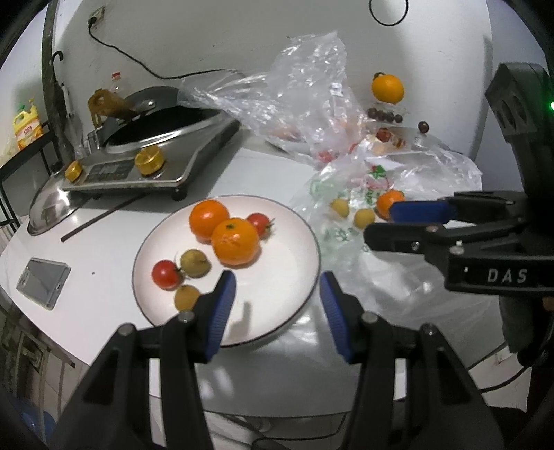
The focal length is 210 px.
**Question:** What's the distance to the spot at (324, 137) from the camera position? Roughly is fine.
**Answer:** About 36 centimeters

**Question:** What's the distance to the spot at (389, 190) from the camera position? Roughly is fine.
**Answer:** About 29 centimeters

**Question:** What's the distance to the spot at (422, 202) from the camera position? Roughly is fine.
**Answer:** About 14 centimeters

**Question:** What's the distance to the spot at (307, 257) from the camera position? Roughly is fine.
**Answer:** About 19 centimeters

